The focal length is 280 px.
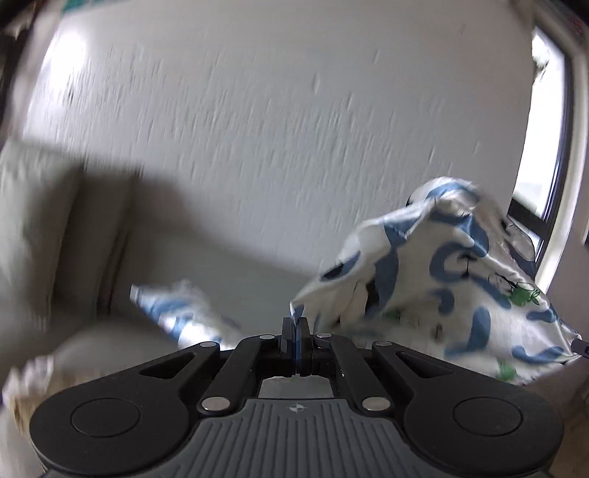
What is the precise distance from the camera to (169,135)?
0.718m

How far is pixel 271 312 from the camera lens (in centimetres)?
73.7

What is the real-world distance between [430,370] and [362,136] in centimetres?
77.2

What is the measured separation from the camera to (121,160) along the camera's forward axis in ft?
2.402

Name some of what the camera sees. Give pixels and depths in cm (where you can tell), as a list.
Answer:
- white textured wall (258, 129): 72.0 cm
- pale grey sofa (66, 257): 56.4 cm
- cloth (180, 313)

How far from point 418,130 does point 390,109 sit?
0.107 m

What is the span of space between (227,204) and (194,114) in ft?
0.995

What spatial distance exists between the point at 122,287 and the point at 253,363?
2.607 feet

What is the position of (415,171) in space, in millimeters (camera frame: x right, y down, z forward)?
(356, -267, 753)

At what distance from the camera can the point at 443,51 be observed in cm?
61.5

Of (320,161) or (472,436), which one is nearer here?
(472,436)

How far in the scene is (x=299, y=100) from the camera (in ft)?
2.272

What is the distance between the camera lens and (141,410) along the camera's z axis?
0.052 metres

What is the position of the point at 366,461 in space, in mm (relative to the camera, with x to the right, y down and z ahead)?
(13, 40, 42)

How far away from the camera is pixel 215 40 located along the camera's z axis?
62.2cm

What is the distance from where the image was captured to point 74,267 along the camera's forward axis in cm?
57.6

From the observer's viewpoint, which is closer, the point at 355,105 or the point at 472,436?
the point at 472,436
